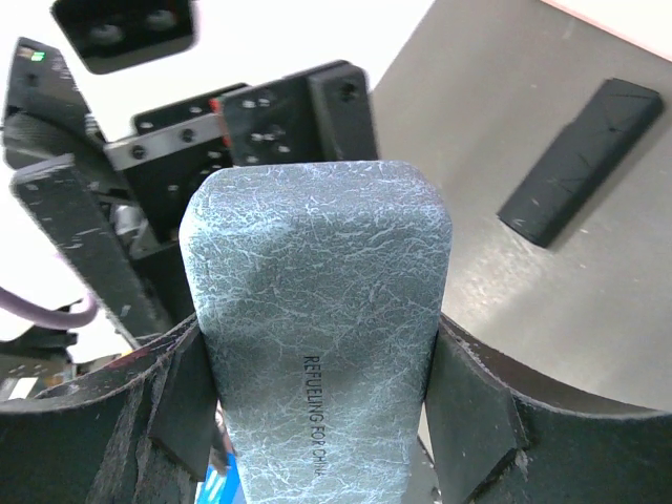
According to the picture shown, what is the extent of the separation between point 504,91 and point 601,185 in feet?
0.556

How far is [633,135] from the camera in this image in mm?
369

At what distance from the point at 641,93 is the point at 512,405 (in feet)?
1.353

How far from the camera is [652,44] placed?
1.183 feet

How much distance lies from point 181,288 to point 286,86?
0.098 metres

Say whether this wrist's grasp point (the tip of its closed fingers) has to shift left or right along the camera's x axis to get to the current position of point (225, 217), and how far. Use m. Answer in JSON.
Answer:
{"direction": "left", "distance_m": 0.022}

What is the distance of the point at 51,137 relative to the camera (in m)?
0.196

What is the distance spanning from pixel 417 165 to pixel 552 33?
0.213 meters

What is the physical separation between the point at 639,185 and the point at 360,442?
377 millimetres

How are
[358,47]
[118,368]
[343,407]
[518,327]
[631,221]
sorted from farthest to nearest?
1. [358,47]
2. [518,327]
3. [631,221]
4. [343,407]
5. [118,368]

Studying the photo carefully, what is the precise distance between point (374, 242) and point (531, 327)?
37.7 centimetres

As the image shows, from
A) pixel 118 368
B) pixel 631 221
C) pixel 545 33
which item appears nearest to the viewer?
pixel 118 368

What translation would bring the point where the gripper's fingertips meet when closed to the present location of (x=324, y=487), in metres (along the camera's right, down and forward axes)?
(0.000, 0.066, 0.002)

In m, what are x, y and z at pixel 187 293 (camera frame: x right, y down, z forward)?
(-0.068, 0.017, 0.187)

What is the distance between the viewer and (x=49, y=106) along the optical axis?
19.1cm

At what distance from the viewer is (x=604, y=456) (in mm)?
50

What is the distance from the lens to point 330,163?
0.376 ft

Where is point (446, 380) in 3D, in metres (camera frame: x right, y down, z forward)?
(0.029, 0.033, 0.107)

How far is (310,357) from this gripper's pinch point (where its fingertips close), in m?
0.033

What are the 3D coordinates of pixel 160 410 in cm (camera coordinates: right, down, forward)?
(-3.5, 3.0, 8.0)

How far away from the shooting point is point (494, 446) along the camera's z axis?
0.076 meters

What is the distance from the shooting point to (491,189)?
1.569ft

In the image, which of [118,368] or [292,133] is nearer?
[118,368]

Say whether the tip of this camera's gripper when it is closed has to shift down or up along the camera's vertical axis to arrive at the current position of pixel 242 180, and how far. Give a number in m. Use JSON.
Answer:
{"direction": "up", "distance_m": 0.040}

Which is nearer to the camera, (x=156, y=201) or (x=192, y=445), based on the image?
(x=192, y=445)

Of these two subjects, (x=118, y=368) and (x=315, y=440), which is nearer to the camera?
(x=118, y=368)

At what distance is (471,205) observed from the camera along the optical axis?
0.493 m
